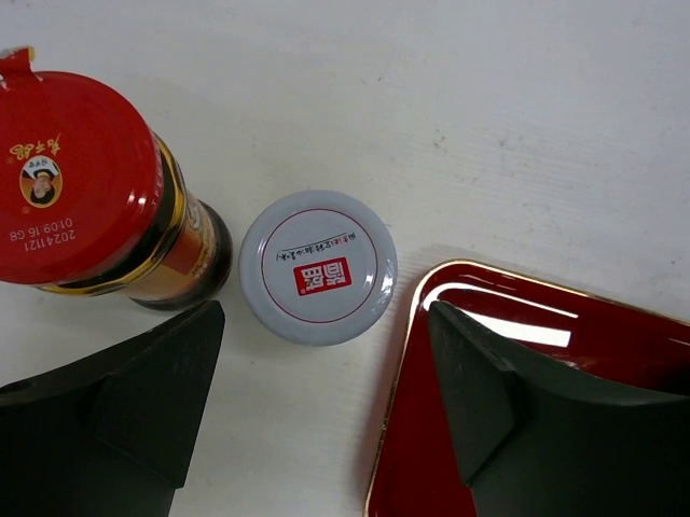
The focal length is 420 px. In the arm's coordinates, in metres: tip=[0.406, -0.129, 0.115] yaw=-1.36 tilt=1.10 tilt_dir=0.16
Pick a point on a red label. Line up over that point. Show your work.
Red label: pixel (317, 277)
Where the gripper would land: (322, 313)
Error right in the picture ≈ -0.001 m
Error up in the picture ≈ 0.014 m
Picture right, in the arm's axes = (cos(yaw), sin(yaw)) = (cos(-1.36), sin(-1.36)) = (0.209, -0.978)
Picture up, in the arm's axes = (-sin(yaw), cos(yaw)) = (0.978, 0.209)
Move = error right × picture right + error up × picture up = -0.001 × (0.209, -0.978) + 0.014 × (0.978, 0.209) = (0.013, 0.004) m
New position = tip + move = (0.406, -0.129) + (0.013, 0.004) = (0.419, -0.125) m
Distance to move = √(0.013² + 0.004²) = 0.014 m
Already lined up (within 0.02 m)? 0.014 < 0.02, so yes
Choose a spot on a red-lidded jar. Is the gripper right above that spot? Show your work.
Red-lidded jar: pixel (101, 218)
Where the gripper would land: (322, 313)
Error right in the picture ≈ -0.065 m
Error up in the picture ≈ 0.024 m
Picture right, in the arm's axes = (cos(yaw), sin(yaw)) = (cos(-1.36), sin(-1.36)) = (0.209, -0.978)
Picture up, in the arm's axes = (-sin(yaw), cos(yaw)) = (0.978, 0.209)
Move = error right × picture right + error up × picture up = -0.065 × (0.209, -0.978) + 0.024 × (0.978, 0.209) = (0.010, 0.069) m
New position = tip + move = (0.406, -0.129) + (0.010, 0.069) = (0.416, -0.060) m
Distance to move = √(0.010² + 0.069²) = 0.070 m
Lined up (within 0.02 m)? 0.070 ≥ 0.02, so no
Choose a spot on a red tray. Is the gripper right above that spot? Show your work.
Red tray: pixel (611, 339)
Where the gripper would land: (322, 313)
Error right in the picture ≈ 0.183 m
Error up in the picture ≈ -0.007 m
Picture right, in the arm's axes = (cos(yaw), sin(yaw)) = (cos(-1.36), sin(-1.36)) = (0.209, -0.978)
Picture up, in the arm's axes = (-sin(yaw), cos(yaw)) = (0.978, 0.209)
Move = error right × picture right + error up × picture up = 0.183 × (0.209, -0.978) + (-0.007) × (0.978, 0.209) = (0.031, -0.180) m
New position = tip + move = (0.406, -0.129) + (0.031, -0.180) = (0.437, -0.309) m
Distance to move = √(0.031² + (-0.180)²) = 0.183 m
Lined up (within 0.02 m)? 0.183 ≥ 0.02, so no
